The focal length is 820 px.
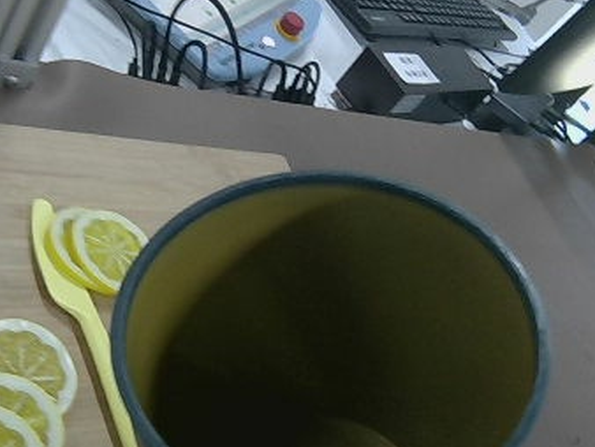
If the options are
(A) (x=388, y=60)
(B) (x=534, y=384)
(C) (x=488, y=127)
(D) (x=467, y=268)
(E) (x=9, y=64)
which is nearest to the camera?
(B) (x=534, y=384)

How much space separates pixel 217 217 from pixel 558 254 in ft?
2.45

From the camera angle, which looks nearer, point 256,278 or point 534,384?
point 534,384

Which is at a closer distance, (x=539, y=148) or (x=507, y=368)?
(x=507, y=368)

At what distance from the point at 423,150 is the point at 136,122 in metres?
0.34

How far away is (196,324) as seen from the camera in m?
0.18

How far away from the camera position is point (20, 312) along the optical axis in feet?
1.37

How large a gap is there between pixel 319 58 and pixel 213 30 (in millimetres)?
187

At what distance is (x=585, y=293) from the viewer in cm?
83.2

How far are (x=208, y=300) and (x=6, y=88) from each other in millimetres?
402

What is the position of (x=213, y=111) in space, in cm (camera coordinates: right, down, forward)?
(-6.7, -8.9, 65.0)

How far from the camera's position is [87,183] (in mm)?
501

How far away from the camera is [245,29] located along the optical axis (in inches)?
36.11

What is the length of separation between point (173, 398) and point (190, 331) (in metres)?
0.02

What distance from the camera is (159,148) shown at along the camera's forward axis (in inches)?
21.99

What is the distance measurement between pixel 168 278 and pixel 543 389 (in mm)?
73

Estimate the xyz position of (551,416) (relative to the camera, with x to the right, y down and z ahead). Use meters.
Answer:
(0.204, 0.155, 0.669)

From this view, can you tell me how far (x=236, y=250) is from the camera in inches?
6.76

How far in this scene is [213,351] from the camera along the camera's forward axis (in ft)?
0.61

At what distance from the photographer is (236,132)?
651 millimetres

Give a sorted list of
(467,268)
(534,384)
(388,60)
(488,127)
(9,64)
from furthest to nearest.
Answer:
1. (488,127)
2. (388,60)
3. (9,64)
4. (467,268)
5. (534,384)

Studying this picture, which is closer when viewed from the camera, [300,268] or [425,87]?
[300,268]

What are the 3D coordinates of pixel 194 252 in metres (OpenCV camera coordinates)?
(-0.021, 0.006, 0.165)
